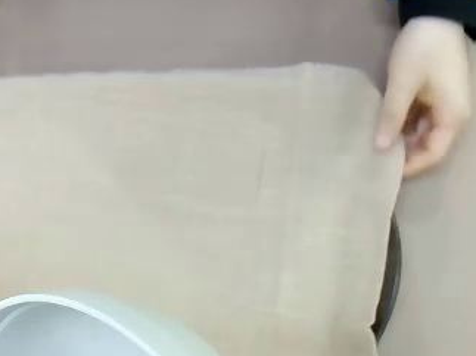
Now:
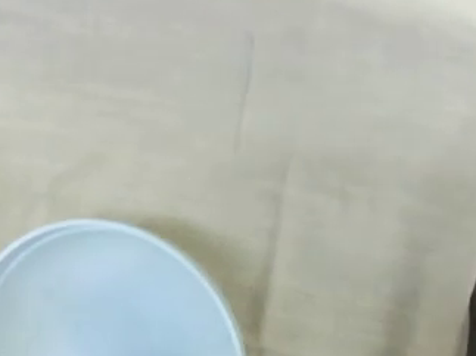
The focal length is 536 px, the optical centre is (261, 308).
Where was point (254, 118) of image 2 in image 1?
[257, 154]
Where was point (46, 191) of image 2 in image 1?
[144, 204]
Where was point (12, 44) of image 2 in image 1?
[116, 124]
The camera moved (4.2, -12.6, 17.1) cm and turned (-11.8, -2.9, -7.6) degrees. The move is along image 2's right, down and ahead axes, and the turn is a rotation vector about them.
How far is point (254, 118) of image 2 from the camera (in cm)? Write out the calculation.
In image 1: (257, 154)
Lens distortion: too large to triangulate
Depth by eye: about 21.1 cm
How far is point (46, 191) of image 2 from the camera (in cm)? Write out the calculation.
In image 1: (144, 204)
Lens distortion: too large to triangulate
Depth by eye: about 22.8 cm
